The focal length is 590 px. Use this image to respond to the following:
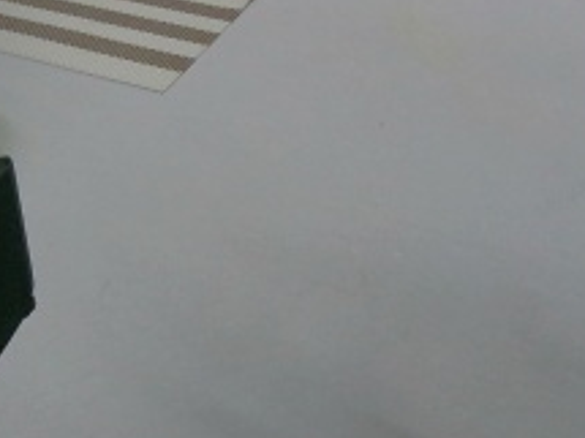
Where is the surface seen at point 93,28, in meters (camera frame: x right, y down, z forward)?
(-0.087, -0.084, 0.253)

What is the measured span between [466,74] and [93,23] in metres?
0.162

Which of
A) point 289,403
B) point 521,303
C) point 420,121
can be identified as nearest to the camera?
point 289,403

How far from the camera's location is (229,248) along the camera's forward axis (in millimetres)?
170

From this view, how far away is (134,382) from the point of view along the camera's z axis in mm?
140

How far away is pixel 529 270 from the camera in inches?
6.53

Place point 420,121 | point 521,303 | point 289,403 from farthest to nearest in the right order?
point 420,121
point 521,303
point 289,403

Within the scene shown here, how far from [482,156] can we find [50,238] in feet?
0.459

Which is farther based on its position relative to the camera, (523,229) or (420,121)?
(420,121)

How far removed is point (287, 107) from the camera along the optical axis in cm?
21.7

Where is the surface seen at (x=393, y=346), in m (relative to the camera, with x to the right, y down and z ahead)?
(0.025, 0.031, 0.148)

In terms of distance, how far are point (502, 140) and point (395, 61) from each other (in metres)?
0.059

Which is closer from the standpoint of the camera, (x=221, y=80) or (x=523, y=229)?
(x=523, y=229)

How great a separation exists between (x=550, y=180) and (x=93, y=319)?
5.71 inches

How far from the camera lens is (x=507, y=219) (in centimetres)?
17.9

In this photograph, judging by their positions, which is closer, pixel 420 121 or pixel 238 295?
pixel 238 295

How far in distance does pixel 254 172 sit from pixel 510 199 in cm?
8.1

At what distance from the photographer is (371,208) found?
0.596ft

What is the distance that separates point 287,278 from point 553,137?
0.113 m

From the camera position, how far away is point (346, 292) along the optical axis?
0.160 m

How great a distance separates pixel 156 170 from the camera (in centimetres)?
19.2

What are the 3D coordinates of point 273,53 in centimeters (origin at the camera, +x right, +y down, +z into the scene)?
(-0.8, -6.9, 24.3)

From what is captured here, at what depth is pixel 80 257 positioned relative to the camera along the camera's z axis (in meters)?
0.166
